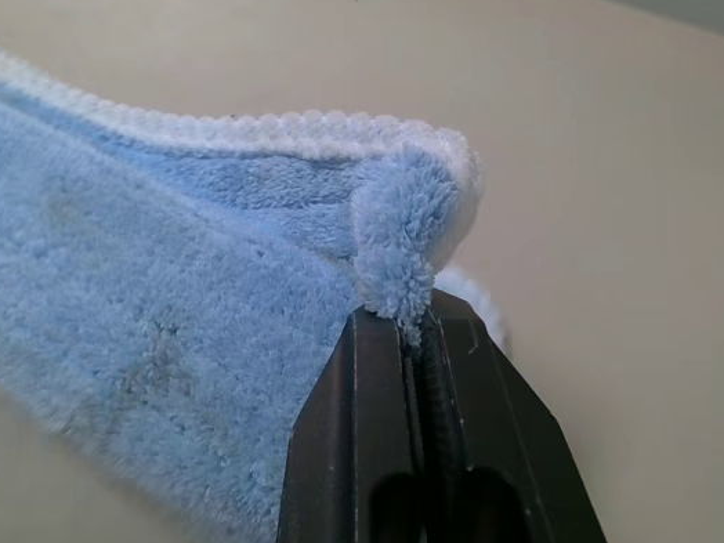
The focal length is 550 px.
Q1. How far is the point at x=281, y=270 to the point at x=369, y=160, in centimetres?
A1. 2.9 centimetres

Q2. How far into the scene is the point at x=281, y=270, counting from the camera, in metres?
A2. 0.111 metres

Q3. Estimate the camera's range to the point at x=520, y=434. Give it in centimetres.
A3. 6.3 centimetres

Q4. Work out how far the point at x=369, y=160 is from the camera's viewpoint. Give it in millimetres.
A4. 101 millimetres

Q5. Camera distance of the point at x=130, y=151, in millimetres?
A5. 137 millimetres

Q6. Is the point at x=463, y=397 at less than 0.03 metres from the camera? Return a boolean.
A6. false

